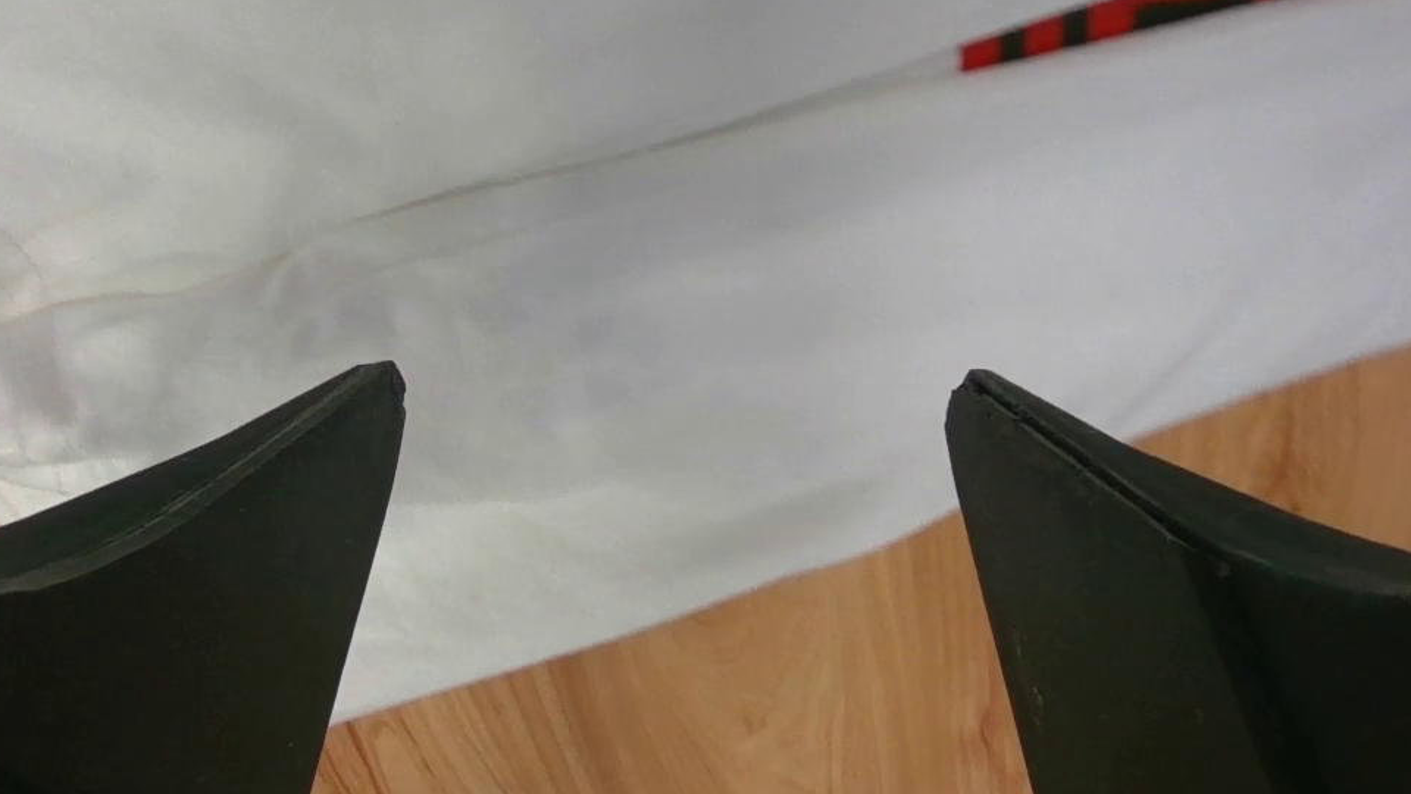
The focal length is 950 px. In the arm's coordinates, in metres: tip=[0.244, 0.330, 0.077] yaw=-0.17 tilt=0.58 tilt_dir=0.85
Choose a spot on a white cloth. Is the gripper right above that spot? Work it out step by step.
White cloth: pixel (291, 55)
Spot straight below the gripper: (577, 244)
Error right in the picture: about -0.052 m
Error up in the picture: about 0.044 m
Picture right, in the arm's axes = (cos(yaw), sin(yaw)) = (cos(-0.17), sin(-0.17)) = (0.986, -0.169)
Picture up, in the arm's axes = (-sin(yaw), cos(yaw)) = (0.169, 0.986)
Move = error right * picture right + error up * picture up = -0.052 * (0.986, -0.169) + 0.044 * (0.169, 0.986) = (-0.044, 0.052) m
New position = tip + move = (0.244, 0.330) + (-0.044, 0.052) = (0.200, 0.382) m
Length of the move = sqrt((-0.044)^2 + 0.052^2) = 0.068 m
Lined up (within 0.02 m)? 0.068 >= 0.02, so no
